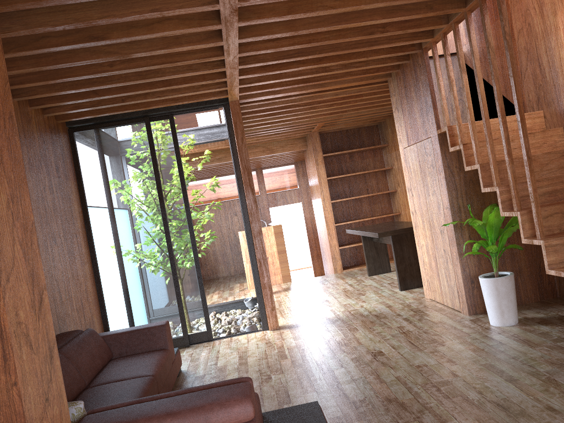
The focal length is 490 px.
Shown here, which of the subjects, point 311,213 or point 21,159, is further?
point 311,213

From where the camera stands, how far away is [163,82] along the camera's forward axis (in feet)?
12.9

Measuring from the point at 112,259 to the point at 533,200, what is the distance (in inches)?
145

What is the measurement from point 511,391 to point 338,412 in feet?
3.05

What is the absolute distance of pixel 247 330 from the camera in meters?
5.03

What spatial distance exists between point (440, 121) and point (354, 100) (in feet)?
4.11

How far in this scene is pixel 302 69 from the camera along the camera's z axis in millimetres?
4336

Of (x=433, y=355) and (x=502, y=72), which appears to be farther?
(x=502, y=72)

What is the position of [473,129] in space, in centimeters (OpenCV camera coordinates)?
(136, -63, 360)

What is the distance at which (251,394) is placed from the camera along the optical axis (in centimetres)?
169

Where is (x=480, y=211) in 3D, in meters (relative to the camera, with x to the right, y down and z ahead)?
(1.62, -0.03, 4.15)

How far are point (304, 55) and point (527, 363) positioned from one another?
2.64m

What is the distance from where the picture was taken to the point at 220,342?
4.72 m

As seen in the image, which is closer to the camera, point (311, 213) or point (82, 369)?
point (82, 369)

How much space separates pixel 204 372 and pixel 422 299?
2385 mm

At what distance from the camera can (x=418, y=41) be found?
3887 mm

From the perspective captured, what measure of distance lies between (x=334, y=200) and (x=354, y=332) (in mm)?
3820

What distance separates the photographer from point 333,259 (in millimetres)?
7846

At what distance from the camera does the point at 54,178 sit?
13.5ft

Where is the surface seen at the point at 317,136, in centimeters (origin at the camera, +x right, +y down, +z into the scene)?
(44, -125, 783)

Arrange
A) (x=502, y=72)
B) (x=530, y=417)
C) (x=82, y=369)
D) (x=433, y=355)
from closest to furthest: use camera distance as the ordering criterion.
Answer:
(x=530, y=417), (x=82, y=369), (x=433, y=355), (x=502, y=72)

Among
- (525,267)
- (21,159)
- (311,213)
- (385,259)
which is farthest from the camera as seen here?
(311,213)

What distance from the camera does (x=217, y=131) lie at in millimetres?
6864
